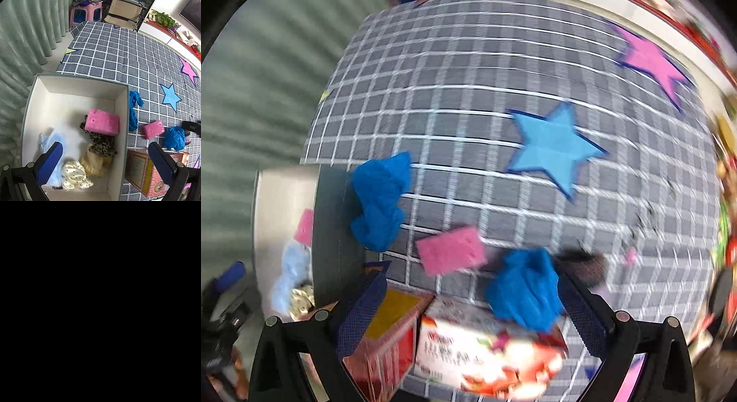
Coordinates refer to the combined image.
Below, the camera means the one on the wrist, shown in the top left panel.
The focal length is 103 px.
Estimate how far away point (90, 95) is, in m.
0.273
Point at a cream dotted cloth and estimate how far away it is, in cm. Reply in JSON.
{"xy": [74, 176], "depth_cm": 17.3}
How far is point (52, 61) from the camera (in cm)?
87.2
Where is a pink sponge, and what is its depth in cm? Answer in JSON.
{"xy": [102, 122], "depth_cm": 21.4}
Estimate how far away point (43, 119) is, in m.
0.242
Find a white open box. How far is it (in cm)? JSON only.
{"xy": [124, 116], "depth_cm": 20.6}
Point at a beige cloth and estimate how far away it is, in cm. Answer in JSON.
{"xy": [94, 161], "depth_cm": 21.3}
